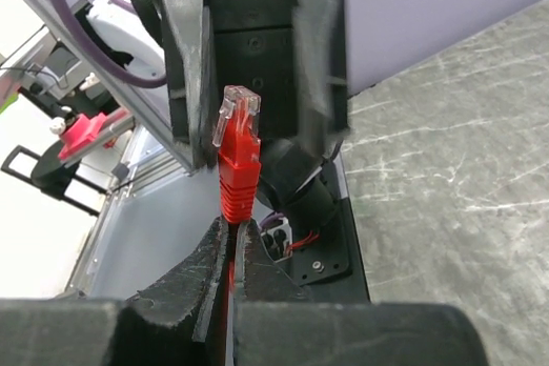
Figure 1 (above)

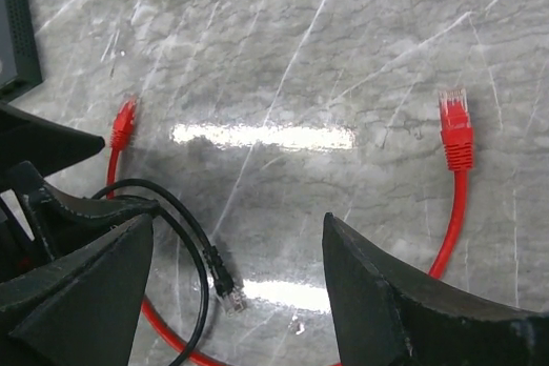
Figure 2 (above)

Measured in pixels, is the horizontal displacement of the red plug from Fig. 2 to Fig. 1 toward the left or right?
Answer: left
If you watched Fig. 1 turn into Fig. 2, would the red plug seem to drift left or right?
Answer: right
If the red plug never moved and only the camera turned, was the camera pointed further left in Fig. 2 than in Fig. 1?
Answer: yes
